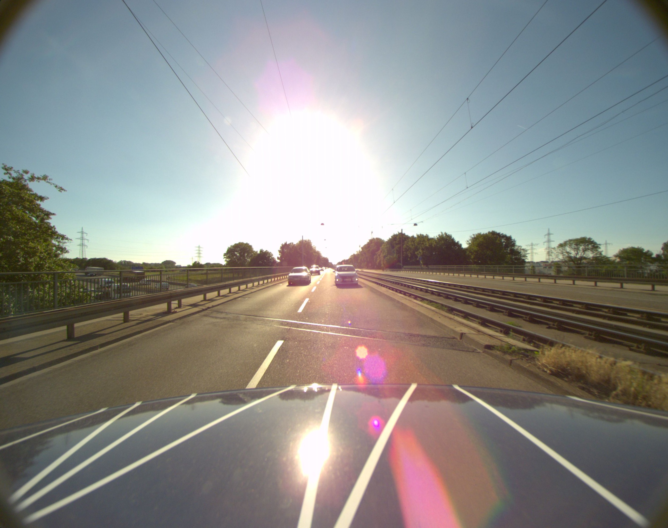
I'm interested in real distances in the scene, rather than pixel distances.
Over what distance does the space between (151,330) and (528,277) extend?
25.2 meters

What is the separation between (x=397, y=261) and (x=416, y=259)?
13.1 meters

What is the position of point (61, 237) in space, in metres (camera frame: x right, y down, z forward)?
(-10.84, -1.14, 9.27)

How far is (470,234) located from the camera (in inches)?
2899

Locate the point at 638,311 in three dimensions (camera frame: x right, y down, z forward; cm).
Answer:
(870, 128, 673)

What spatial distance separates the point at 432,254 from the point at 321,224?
30.1m

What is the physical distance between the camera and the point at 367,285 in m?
15.5

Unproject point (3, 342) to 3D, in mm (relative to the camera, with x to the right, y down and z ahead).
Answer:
(-5246, 1195, 3715)

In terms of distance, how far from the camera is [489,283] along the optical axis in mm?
19658

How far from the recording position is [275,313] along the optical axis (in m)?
8.25

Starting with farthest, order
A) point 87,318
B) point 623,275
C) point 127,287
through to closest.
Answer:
1. point 623,275
2. point 127,287
3. point 87,318

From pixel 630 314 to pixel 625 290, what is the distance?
10.7 m

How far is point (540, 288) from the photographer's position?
1475 cm

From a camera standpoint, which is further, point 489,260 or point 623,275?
point 489,260

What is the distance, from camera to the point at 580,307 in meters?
7.55

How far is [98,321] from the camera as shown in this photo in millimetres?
5198

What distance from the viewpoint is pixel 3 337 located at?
12.1 feet

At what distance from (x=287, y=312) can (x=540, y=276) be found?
20.9m

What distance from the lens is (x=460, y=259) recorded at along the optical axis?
51.4m

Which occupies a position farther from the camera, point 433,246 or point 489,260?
point 489,260

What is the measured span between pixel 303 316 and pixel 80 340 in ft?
17.4

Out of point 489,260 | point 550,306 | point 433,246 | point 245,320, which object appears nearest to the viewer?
point 245,320

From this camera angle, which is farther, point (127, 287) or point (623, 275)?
point (623, 275)
